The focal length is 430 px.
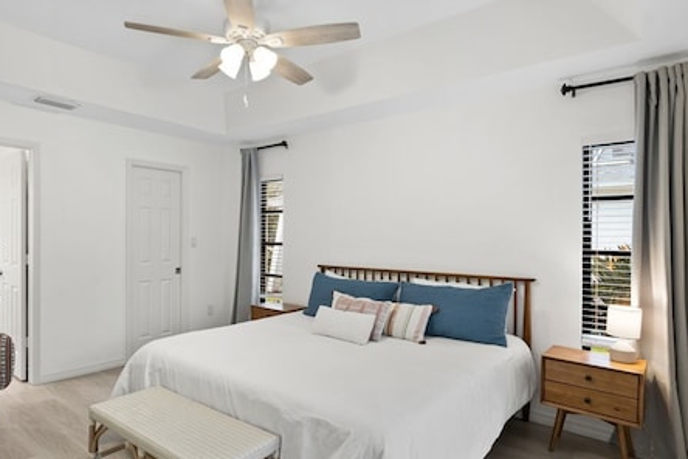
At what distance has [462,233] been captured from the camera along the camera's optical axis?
148 inches

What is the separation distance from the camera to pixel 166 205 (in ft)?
15.5

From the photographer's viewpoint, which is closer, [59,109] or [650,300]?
[650,300]

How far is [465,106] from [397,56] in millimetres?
743

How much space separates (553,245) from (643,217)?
588 millimetres

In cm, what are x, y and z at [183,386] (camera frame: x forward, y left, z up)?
(238, 93, -90)

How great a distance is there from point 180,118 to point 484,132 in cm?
288

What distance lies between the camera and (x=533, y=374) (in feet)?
10.5

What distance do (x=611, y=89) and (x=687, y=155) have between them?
26.9 inches

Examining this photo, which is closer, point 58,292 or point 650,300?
point 650,300

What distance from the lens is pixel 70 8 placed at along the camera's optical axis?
2837mm

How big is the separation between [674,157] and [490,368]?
171 cm

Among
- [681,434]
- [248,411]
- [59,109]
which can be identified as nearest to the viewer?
[248,411]

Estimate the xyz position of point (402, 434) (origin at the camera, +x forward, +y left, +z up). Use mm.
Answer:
(1749, -226, -831)

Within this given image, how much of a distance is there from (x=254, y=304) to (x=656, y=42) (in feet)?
13.3

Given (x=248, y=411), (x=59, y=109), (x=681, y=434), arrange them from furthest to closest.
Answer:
(x=59, y=109)
(x=681, y=434)
(x=248, y=411)

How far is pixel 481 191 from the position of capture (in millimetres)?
3686

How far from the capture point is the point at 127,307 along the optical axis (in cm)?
432

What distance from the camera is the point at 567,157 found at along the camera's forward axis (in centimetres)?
332

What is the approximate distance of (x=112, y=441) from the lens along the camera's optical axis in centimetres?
271

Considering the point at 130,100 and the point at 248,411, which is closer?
the point at 248,411

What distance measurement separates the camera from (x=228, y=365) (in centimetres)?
239

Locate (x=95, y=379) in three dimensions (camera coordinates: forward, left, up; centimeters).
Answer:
(383, 235, -141)
